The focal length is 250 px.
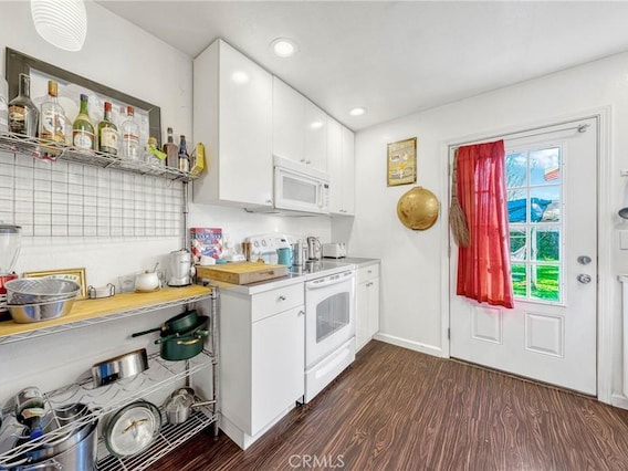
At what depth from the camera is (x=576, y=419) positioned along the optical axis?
5.61 ft

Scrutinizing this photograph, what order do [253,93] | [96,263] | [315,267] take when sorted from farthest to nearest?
[315,267]
[253,93]
[96,263]

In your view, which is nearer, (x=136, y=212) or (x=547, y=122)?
(x=136, y=212)

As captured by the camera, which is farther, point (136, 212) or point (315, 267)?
point (315, 267)

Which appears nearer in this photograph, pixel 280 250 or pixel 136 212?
pixel 136 212

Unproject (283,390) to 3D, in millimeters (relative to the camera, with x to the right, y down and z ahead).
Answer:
(-195, 952, 1549)

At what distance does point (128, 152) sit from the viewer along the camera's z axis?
4.28ft

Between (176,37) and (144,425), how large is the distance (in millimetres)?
2276

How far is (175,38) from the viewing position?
1570 mm

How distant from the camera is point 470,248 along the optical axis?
232cm

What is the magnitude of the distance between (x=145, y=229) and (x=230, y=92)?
1.02 m

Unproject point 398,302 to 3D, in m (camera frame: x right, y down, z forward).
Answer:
(0.87, 0.70, 2.73)

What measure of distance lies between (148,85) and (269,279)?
56.0 inches

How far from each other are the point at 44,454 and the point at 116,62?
1900 millimetres

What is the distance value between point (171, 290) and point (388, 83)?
2.22 meters

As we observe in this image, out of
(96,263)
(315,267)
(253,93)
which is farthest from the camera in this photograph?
(315,267)

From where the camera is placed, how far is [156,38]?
5.13ft

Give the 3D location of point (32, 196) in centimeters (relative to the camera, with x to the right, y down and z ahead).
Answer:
(-132, -18, 111)

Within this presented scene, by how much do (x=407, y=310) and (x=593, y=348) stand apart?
1.28 m

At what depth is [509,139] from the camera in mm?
2224

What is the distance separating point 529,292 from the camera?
2168 mm

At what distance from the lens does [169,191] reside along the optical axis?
1.62m

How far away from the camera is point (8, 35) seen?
1.06m
